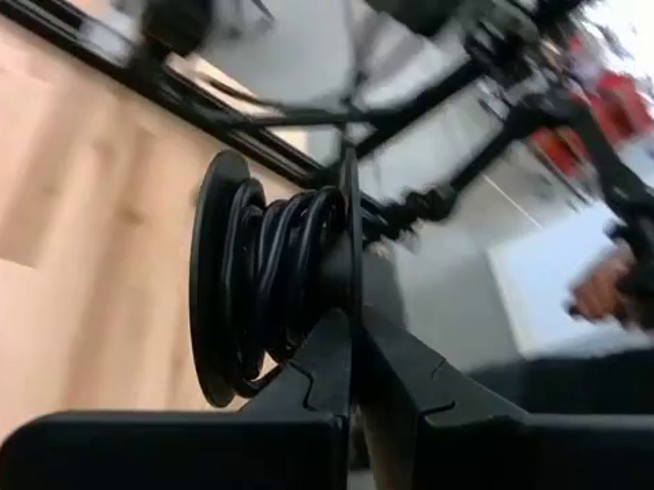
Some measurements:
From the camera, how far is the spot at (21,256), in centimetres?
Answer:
42.9 centimetres.
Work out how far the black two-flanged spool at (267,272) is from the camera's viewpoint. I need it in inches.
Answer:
Somewhere near 4.4 inches.
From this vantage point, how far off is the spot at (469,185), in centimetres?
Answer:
Estimated at 93.0 centimetres.
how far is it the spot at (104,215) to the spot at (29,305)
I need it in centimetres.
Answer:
Just about 14.0 centimetres.
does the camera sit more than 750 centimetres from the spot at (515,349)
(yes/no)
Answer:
no
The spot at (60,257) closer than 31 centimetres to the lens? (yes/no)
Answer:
no
